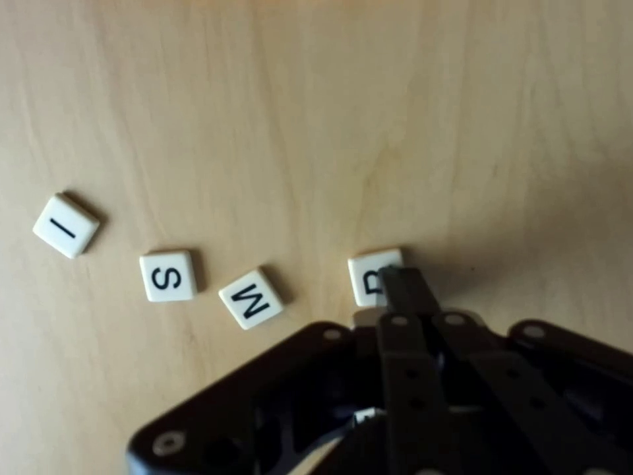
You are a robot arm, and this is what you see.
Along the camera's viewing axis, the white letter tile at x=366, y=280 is 17 cm out.
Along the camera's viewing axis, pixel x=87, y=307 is 19 cm out.
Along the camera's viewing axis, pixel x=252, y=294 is 18 cm out.
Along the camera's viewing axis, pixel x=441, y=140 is 16 cm out.
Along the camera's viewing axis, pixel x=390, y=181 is 16 cm out.
